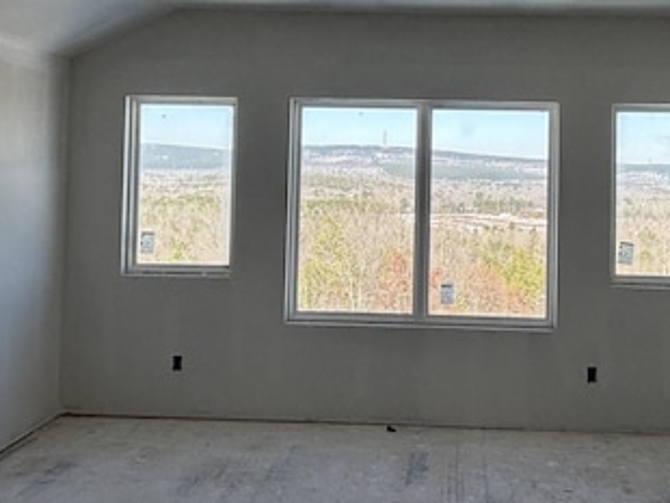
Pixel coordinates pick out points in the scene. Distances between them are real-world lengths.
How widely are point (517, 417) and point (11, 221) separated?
10.9ft

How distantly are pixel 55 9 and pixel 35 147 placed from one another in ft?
3.18

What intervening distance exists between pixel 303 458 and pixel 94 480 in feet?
3.64

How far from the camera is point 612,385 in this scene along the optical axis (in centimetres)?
520

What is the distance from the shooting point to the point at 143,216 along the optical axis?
567 cm

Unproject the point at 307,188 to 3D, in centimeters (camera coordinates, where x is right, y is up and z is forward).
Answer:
(-17, 43, 552)

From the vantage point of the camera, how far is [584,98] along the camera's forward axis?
5106 millimetres

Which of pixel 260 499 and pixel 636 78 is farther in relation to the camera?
pixel 636 78

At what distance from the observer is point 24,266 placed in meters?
5.19

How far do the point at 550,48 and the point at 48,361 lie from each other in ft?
12.6

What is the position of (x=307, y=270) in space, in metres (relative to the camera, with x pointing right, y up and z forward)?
(-0.17, -0.12, 5.55)

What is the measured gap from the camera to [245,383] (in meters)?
5.55

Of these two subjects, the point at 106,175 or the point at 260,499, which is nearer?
the point at 260,499

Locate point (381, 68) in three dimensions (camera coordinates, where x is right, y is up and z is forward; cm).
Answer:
(31, 122, 528)

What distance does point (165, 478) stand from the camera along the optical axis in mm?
4579

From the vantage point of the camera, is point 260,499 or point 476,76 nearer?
point 260,499

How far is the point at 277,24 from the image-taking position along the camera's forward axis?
5.34 metres

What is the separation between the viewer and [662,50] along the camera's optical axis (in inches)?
196

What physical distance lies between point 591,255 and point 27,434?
12.0 ft

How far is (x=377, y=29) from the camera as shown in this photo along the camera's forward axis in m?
5.25

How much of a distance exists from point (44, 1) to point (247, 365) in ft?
8.45
